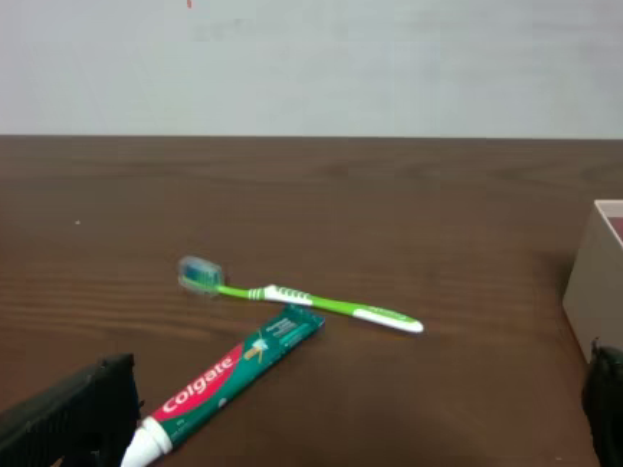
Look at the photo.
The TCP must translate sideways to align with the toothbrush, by 116 millimetres to the left.
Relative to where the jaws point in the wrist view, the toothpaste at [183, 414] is 140 millimetres down.
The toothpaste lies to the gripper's left.
